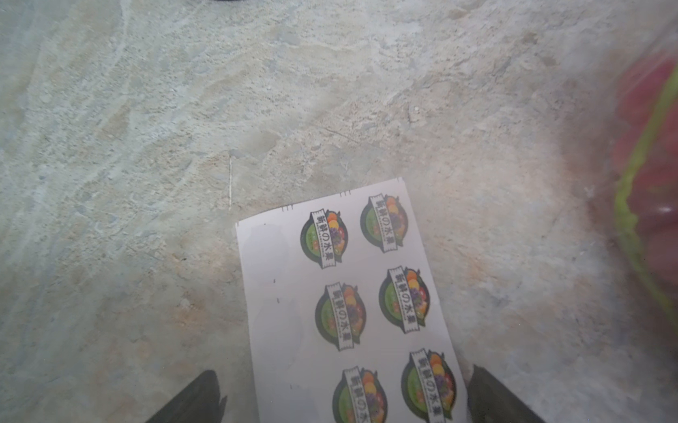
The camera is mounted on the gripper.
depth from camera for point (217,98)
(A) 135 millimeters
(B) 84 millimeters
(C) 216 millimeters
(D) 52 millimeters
A
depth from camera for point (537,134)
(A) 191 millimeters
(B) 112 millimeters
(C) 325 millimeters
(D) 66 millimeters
B
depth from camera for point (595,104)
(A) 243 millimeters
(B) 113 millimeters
B
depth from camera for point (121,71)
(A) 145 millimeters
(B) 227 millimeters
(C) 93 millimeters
A
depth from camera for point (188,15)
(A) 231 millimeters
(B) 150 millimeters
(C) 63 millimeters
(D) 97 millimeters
B
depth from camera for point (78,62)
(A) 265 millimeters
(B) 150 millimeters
B
